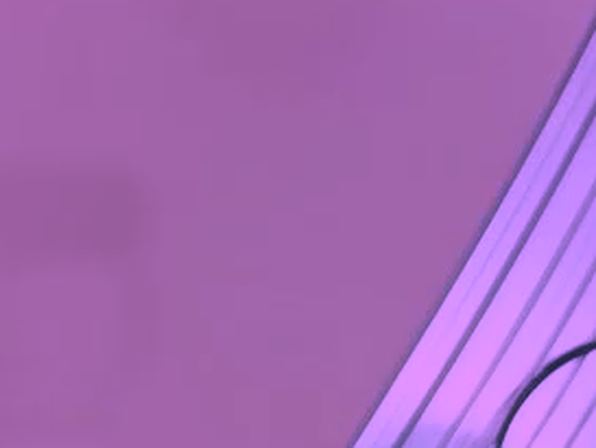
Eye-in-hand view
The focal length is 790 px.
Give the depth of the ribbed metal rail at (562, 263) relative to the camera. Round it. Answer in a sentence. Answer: From the lens, the ribbed metal rail at (562, 263) is about 51 centimeters away.
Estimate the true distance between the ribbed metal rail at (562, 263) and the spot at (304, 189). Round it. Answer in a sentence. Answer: The 3D distance between the ribbed metal rail at (562, 263) and the spot at (304, 189) comes to 27 centimeters.
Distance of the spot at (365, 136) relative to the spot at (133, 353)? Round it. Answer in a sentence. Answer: In the real scene, the spot at (133, 353) and the spot at (365, 136) are separated by 12 centimeters, point to point.
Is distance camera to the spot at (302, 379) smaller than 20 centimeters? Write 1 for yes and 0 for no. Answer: 0
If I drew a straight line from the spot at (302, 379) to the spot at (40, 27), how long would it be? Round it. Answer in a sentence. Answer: The spot at (302, 379) and the spot at (40, 27) are 17 centimeters apart.
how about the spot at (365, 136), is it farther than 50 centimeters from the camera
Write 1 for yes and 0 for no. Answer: 0
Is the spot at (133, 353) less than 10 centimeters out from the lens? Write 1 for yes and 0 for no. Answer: 0
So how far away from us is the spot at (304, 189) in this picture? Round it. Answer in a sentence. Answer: From the viewpoint of this photo, the spot at (304, 189) is 31 centimeters away.
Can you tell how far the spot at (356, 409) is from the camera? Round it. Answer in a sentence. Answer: The range from the camera to the spot at (356, 409) is 32 centimeters.
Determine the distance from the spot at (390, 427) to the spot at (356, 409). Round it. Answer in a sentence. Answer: distance from the spot at (390, 427) to the spot at (356, 409) is roughly 18 centimeters
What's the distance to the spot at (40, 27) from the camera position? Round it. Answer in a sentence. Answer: The range from the camera to the spot at (40, 27) is 28 centimeters.
